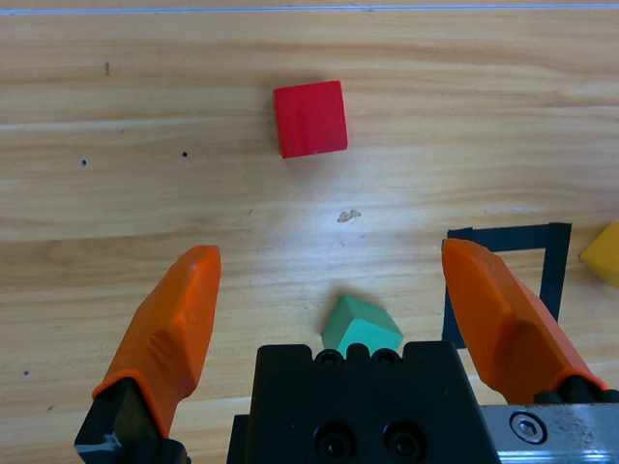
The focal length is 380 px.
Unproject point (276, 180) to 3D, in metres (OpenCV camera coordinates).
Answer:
(-0.023, -0.039, 0.270)

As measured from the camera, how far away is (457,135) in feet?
0.900

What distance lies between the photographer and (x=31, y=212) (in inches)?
10.20

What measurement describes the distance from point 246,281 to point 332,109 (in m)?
0.139

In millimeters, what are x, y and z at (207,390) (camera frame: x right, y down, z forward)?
(-81, 125, 304)

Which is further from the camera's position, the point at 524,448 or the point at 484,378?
the point at 484,378

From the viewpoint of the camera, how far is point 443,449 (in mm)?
61

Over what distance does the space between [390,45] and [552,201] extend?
173 millimetres

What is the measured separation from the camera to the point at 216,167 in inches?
10.39

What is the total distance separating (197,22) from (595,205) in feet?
1.061

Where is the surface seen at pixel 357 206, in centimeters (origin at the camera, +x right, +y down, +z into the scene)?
(3.6, -2.1, 28.0)

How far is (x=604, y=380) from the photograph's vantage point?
1.116ft

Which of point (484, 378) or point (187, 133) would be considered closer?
point (484, 378)

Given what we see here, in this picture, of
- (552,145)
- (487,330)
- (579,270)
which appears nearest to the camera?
(487,330)

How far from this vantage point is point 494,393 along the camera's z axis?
1.062 ft

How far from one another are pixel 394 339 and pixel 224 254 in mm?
135

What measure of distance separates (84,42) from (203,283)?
213 millimetres

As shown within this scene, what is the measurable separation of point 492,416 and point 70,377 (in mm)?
319

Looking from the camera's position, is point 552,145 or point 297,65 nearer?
point 297,65

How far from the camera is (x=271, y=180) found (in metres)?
0.270

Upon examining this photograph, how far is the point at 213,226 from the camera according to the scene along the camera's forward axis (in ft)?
0.897

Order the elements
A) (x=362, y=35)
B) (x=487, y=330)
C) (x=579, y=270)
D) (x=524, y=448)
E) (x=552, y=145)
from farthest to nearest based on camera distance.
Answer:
1. (x=579, y=270)
2. (x=552, y=145)
3. (x=362, y=35)
4. (x=487, y=330)
5. (x=524, y=448)

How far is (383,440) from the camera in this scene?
0.207 feet
